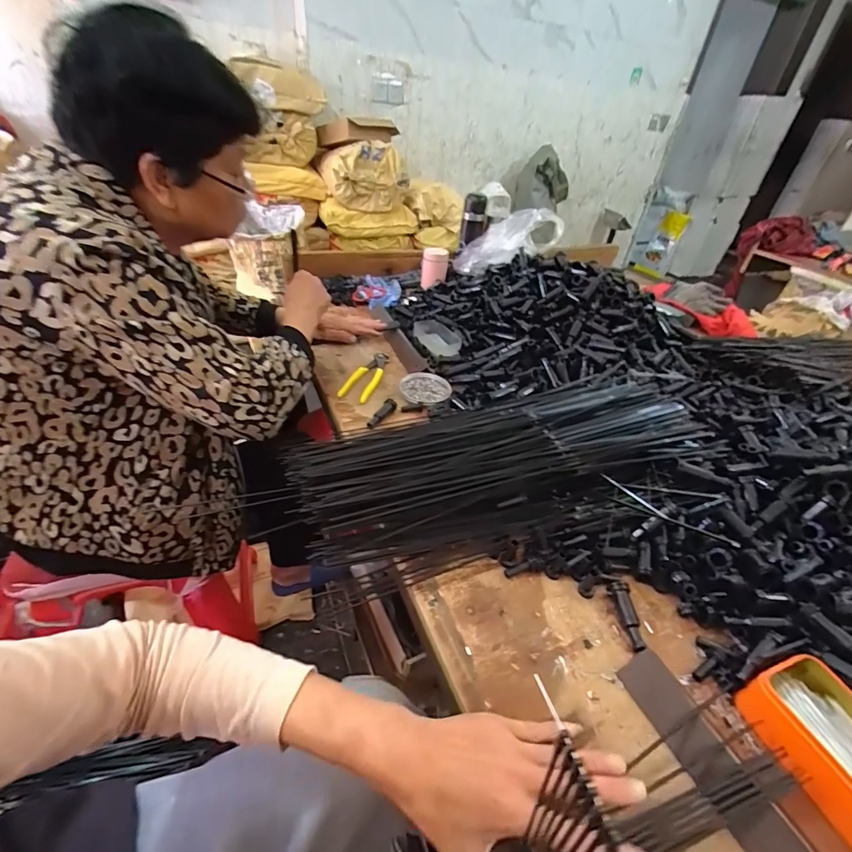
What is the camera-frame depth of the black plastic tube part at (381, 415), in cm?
68.7
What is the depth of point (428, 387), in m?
0.757
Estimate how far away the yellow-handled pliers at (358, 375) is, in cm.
78.7
